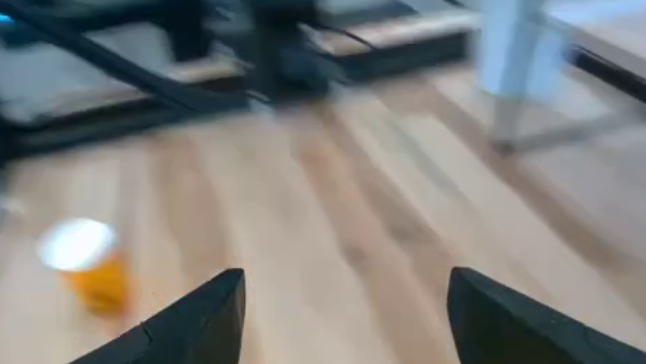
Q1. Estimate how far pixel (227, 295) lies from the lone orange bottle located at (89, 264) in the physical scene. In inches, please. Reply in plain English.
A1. The lone orange bottle located at (89, 264) and pixel (227, 295) are 10.8 in apart.

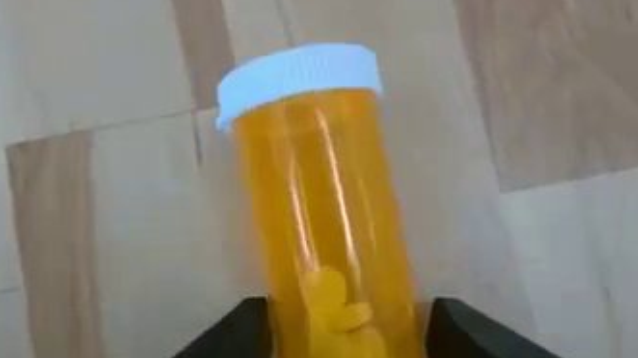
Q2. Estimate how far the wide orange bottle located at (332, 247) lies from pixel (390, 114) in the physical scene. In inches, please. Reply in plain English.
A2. Pixel (390, 114) and the wide orange bottle located at (332, 247) are 1.0 in apart.

